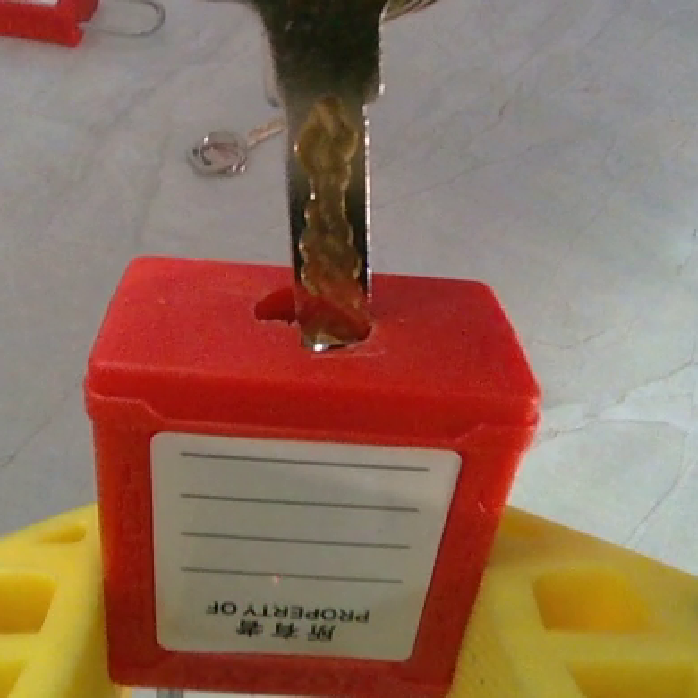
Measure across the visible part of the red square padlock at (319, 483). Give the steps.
True span ≈ 3.7 cm
Endpoints: (96, 468), (505, 496)
Span in pixels = √((505 − 96)² + (496 − 468)²) = 410 px
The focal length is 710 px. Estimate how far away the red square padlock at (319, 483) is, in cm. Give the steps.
Depth = focal length × true span ÷ span in pixels = 710 × 3.7 ÷ 410 = 6.4 cm
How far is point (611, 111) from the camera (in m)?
0.340
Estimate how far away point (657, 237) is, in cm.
30.1
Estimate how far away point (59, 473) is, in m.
0.239
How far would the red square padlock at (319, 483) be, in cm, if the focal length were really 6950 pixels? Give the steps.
Depth = focal length × true span ÷ span in pixels = 6950 × 3.7 ÷ 410 = 62.7 cm
